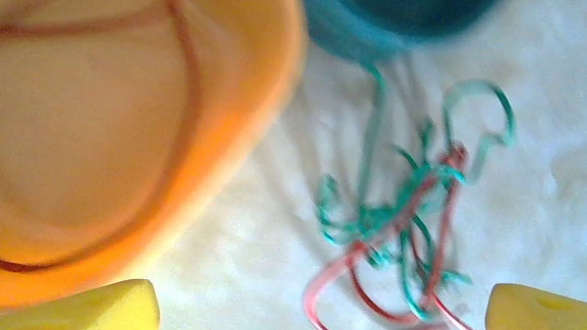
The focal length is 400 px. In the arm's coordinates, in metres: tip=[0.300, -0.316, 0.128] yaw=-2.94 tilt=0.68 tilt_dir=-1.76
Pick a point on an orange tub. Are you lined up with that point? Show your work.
Orange tub: pixel (96, 105)
Going straight down, the gripper lands at: (254, 261)
Error right in the image ≈ -0.076 m
Error up in the image ≈ 0.071 m
Image right, in the arm's axes = (cos(yaw), sin(yaw)) = (cos(-2.94), sin(-2.94)) = (-0.980, -0.200)
Image up, in the arm's axes = (-sin(yaw), cos(yaw)) = (0.200, -0.980)
Move = error right × image right + error up × image up = -0.076 × (-0.980, -0.200) + 0.071 × (0.200, -0.980) = (0.089, -0.054) m
Target = tip + move = (0.300, -0.316) + (0.089, -0.054) = (0.389, -0.370) m
Length of the move = √(0.089² + (-0.054)²) = 0.104 m
Lined up (within 0.02 m)? 0.104 ≥ 0.02, so no
